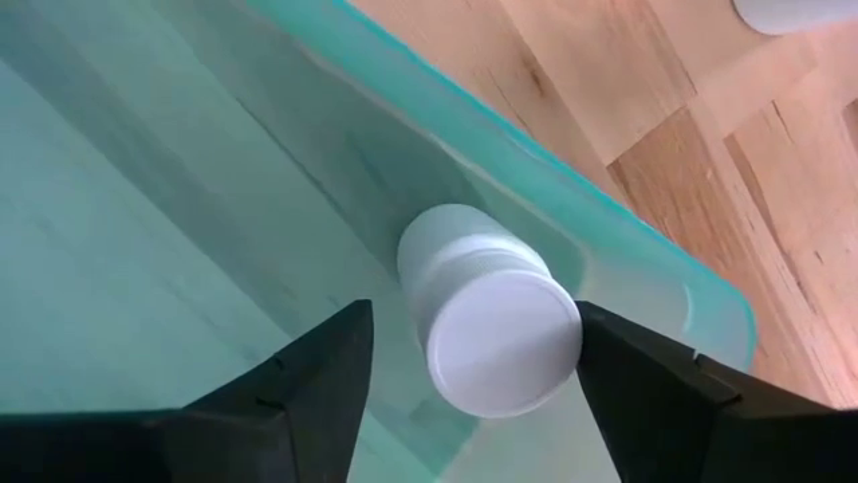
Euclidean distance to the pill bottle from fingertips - 0.8 inches
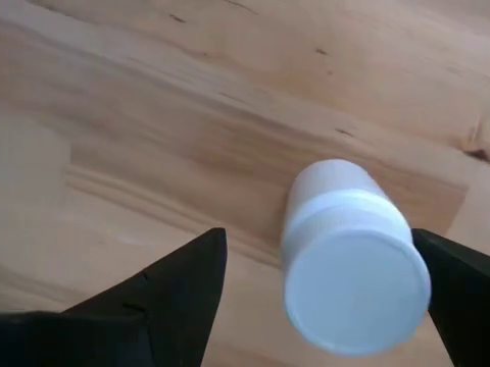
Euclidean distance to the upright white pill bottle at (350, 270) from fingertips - 1.5 inches
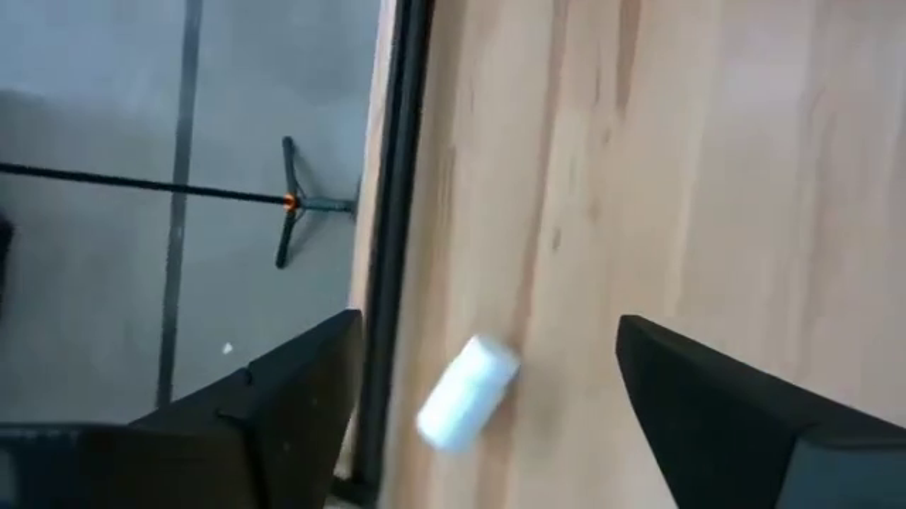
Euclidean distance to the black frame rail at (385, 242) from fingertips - 9.5 inches
